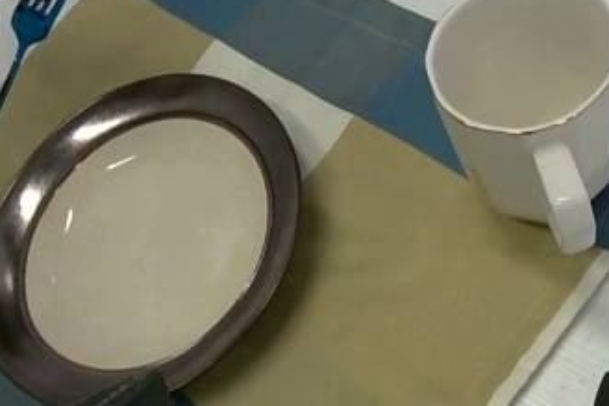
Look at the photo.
Between the checked placemat at (402, 327) and the plate at (143, 241), the object the gripper's fingertips would have to travel farther to reach is the plate.
The gripper lines up with the mug by moving to the right.
Along the image's vertical axis, the checked placemat at (402, 327) is displaced from the mug in this direction: down.
